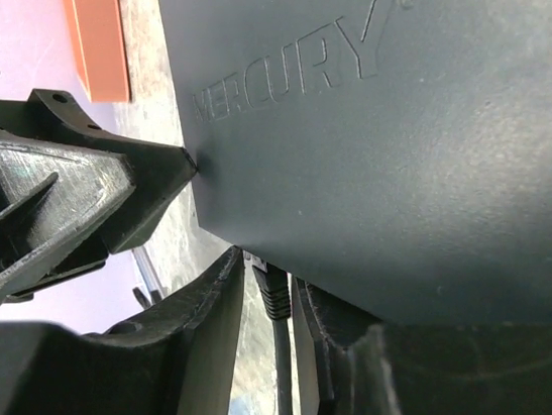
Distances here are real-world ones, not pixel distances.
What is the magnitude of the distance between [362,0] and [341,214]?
1.51 inches

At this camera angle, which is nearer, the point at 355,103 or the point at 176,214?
the point at 355,103

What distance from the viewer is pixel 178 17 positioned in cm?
14.6

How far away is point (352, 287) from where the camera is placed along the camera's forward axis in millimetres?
84

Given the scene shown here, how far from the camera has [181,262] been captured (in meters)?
0.374

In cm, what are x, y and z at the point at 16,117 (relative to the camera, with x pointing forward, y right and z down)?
(20.7, -13.6, -4.7)

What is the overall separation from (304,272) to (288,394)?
8.7 cm

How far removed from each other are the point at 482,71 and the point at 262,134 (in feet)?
0.212

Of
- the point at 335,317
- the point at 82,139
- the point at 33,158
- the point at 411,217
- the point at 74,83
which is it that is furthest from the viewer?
the point at 74,83

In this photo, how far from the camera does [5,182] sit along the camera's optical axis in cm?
16.4

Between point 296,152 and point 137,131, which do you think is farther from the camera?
point 137,131

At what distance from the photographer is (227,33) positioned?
11.0 centimetres

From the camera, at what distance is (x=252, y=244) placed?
5.13 inches

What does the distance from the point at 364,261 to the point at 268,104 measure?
0.147 feet

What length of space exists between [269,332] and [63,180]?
119mm

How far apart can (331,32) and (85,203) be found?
11.4 centimetres

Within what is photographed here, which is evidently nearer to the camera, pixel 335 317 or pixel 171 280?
pixel 335 317

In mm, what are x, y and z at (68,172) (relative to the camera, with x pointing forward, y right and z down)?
(146, -77, -13)

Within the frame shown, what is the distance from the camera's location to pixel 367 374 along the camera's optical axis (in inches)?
1.56

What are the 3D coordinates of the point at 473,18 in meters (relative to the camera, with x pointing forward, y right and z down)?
(0.045, 0.023, -0.022)

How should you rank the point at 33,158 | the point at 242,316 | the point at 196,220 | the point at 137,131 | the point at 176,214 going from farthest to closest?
1. the point at 137,131
2. the point at 176,214
3. the point at 196,220
4. the point at 242,316
5. the point at 33,158

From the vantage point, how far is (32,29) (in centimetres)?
53.8

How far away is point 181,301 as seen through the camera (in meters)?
0.092
